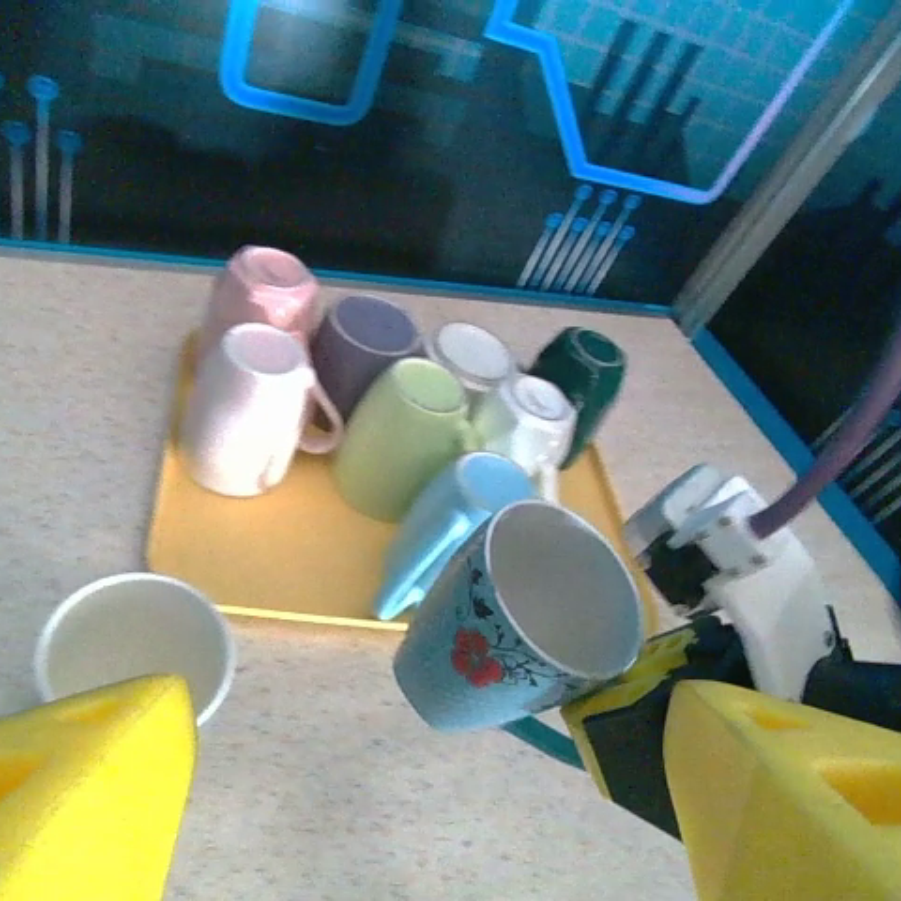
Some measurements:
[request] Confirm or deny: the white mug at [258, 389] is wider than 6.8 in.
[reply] no
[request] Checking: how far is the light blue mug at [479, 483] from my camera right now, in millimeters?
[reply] approx. 455 mm
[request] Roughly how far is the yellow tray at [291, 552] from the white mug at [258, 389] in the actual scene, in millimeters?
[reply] approx. 116 mm
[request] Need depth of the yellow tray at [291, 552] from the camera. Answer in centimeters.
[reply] approx. 49.7 cm
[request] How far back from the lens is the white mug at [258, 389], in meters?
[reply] approx. 0.455 m
